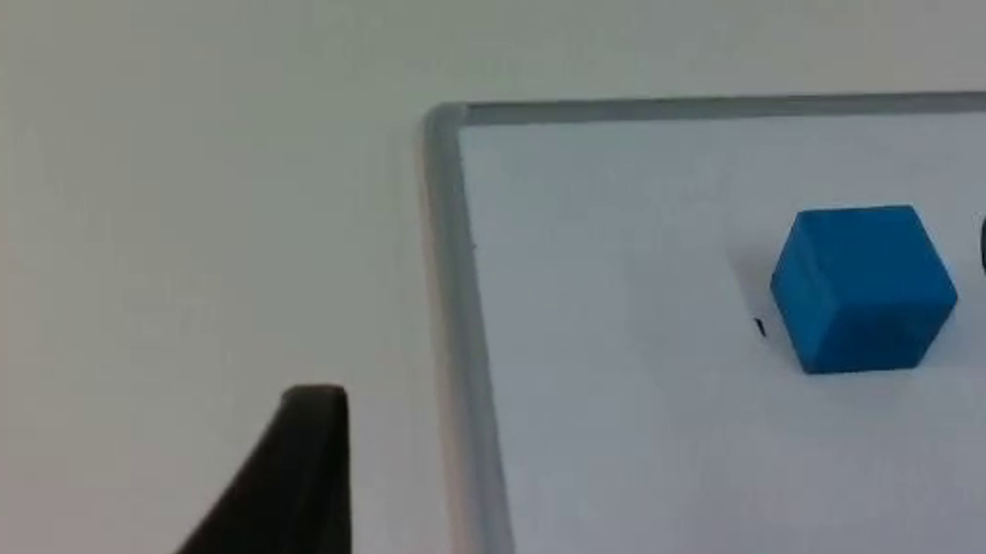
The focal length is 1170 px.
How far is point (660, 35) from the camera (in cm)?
66.5
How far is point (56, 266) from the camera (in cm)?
52.2
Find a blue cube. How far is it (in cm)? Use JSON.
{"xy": [862, 285], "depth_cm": 46.7}
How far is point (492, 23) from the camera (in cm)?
66.6
